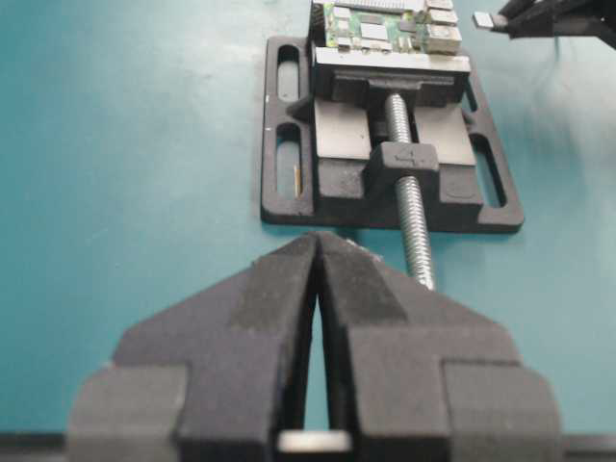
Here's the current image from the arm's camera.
What is the depth value of pixel column 441, row 396?
A. 7.1 centimeters
B. 1.8 centimeters
C. 4.5 centimeters
D. 2.9 centimeters

A

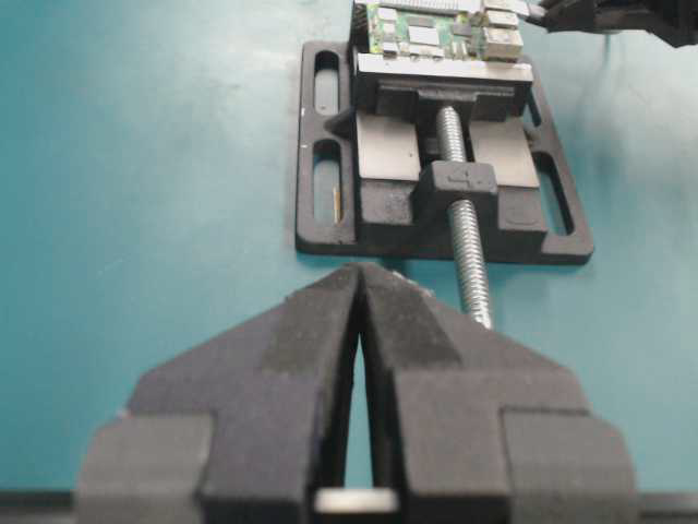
What is the depth value of pixel column 656, row 290?
A. 26.5 centimeters
B. 53.9 centimeters
C. 37.8 centimeters

C

